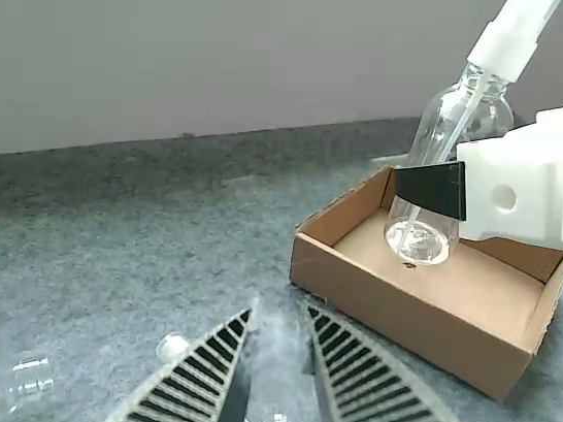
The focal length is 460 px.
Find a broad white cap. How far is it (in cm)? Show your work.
Pixel: (503, 51)
Edges: (495, 19), (536, 44)
Span in pixels = √((536 − 495)² + (44 − 19)²) = 48 px
Physical span ≈ 2.1 cm
Depth = focal length × physical span ÷ span in pixels = 460 × 2.1 ÷ 48 = 20.1 cm
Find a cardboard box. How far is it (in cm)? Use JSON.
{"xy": [462, 296], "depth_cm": 33.5}
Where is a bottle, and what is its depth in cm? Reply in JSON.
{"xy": [429, 143], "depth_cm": 24.1}
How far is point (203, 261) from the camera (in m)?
0.331
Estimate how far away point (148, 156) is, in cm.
44.2
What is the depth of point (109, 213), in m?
0.363
